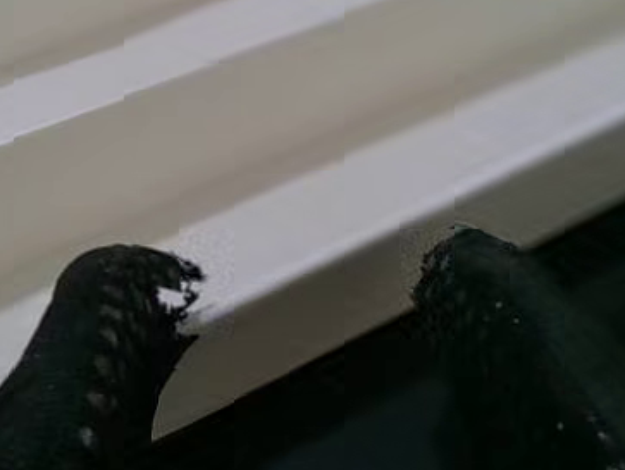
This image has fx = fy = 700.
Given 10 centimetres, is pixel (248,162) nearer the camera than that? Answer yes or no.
No
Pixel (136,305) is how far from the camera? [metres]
Around 0.08 metres
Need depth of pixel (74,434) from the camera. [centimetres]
Around 6 centimetres
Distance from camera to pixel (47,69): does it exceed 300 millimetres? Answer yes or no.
No
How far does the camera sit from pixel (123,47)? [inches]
Around 8 inches
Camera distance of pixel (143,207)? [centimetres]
Around 13 centimetres
